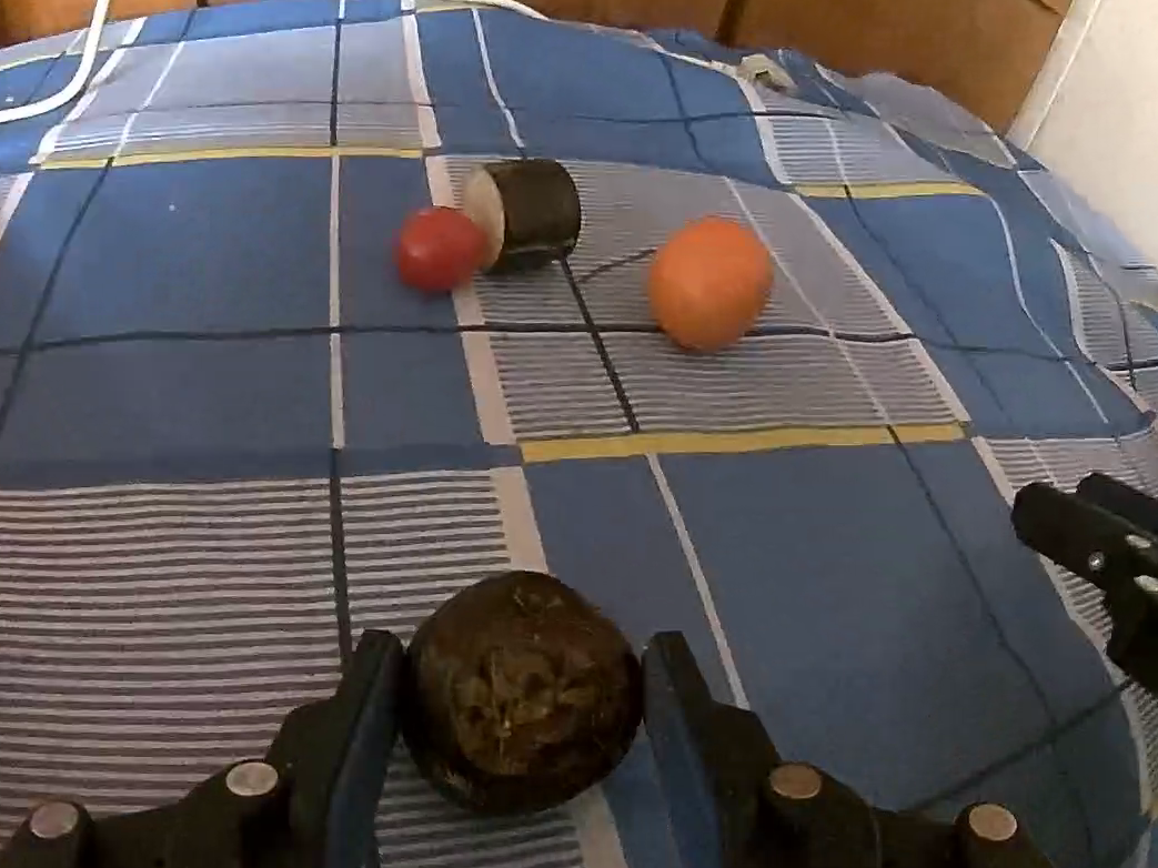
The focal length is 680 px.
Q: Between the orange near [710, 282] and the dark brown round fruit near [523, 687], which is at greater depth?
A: orange
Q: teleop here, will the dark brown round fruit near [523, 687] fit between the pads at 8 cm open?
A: yes
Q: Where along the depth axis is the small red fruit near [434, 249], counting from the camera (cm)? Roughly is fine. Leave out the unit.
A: 19
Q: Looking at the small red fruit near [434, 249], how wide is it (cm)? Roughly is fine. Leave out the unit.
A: 3
